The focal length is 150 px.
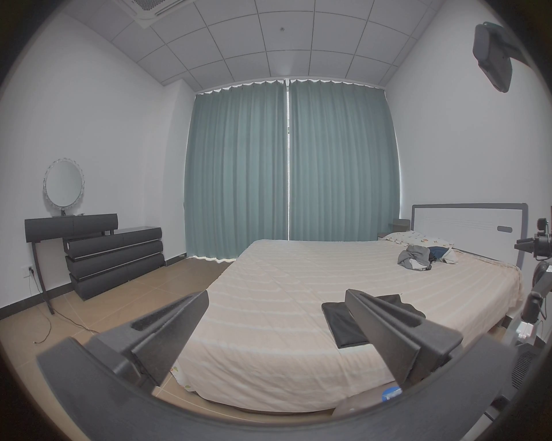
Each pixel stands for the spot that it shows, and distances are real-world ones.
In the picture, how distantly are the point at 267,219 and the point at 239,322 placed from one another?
1.685 meters

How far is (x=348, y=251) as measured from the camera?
123.5 cm

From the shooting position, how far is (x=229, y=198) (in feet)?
6.845

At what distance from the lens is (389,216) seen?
1891 millimetres

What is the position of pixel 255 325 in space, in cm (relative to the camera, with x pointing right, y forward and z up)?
(-6.1, 38.9, -31.4)

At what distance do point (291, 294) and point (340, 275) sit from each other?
33.8 cm

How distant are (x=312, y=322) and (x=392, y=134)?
2733 millimetres

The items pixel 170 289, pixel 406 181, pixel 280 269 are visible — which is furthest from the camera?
pixel 406 181

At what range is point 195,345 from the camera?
11.65 inches

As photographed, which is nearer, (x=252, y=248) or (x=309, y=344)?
(x=309, y=344)

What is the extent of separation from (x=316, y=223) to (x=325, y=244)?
20.68 inches

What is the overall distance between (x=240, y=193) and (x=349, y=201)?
60.13 inches

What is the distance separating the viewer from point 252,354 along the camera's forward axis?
0.295 m

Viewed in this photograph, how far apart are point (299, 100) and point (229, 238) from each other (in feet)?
7.680

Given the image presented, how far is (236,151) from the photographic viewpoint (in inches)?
79.57

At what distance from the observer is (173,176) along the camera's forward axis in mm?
1856

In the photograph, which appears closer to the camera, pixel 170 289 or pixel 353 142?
pixel 170 289

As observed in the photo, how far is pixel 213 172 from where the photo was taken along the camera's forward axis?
2080 millimetres

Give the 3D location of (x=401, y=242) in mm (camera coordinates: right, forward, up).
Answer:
(1349, 1297, -230)

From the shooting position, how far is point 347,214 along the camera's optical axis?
6.347ft

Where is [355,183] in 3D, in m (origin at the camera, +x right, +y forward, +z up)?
(1.105, 1.885, 0.512)

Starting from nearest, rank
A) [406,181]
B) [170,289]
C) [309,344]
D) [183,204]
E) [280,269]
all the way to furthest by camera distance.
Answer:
[309,344]
[280,269]
[170,289]
[406,181]
[183,204]

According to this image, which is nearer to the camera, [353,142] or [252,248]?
[252,248]
